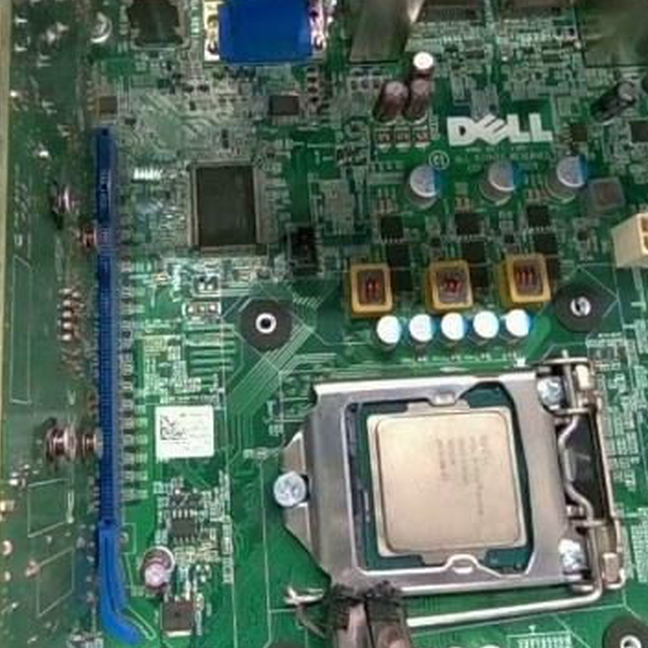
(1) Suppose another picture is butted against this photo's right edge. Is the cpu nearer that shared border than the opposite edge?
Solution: Yes
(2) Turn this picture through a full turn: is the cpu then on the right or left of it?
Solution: Right
